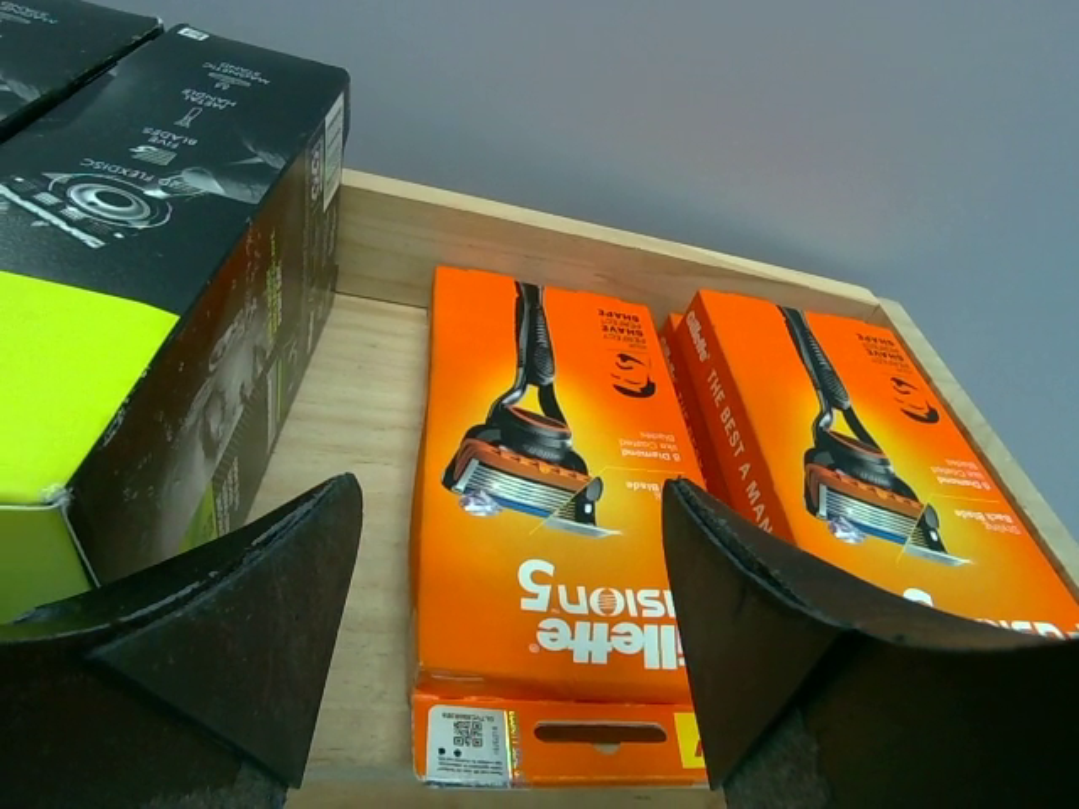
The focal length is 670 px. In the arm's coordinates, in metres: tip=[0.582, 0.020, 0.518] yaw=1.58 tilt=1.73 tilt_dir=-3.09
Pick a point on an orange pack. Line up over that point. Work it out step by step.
Orange pack: at (552, 675)
Spot straight below the gripper: (472, 594)
Error right in the picture ≈ 0.023 m
Error up in the picture ≈ -0.018 m
Picture right, in the arm's axes = (cos(yaw), sin(yaw)) = (cos(1.58), sin(1.58)) = (-0.009, 1.000)
Picture up, in the arm's axes = (-sin(yaw), cos(yaw)) = (-1.000, -0.009)
Move = error right × picture right + error up × picture up = 0.023 × (-0.009, 1.000) + (-0.018) × (-1.000, -0.009) = (0.018, 0.023) m
New position = tip + move = (0.582, 0.020) + (0.018, 0.023) = (0.600, 0.043) m
Length of the move = √(0.018² + 0.023²) = 0.029 m
Lined up before the move (within 0.02 m)? 0.029 ≥ 0.02, so no
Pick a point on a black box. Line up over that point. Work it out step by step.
Black box: at (171, 219)
Spot straight below the gripper: (472, 594)
Error right in the picture ≈ -0.085 m
Error up in the picture ≈ 0.032 m
Picture right, in the arm's axes = (cos(yaw), sin(yaw)) = (cos(1.58), sin(1.58)) = (-0.009, 1.000)
Picture up, in the arm's axes = (-sin(yaw), cos(yaw)) = (-1.000, -0.009)
Move = error right × picture right + error up × picture up = -0.085 × (-0.009, 1.000) + 0.032 × (-1.000, -0.009) = (-0.031, -0.085) m
New position = tip + move = (0.582, 0.020) + (-0.031, -0.085) = (0.551, -0.065) m
Length of the move = √((-0.031)² + (-0.085)²) = 0.090 m
Lined up before the move (within 0.02 m)? 0.090 ≥ 0.02, so no
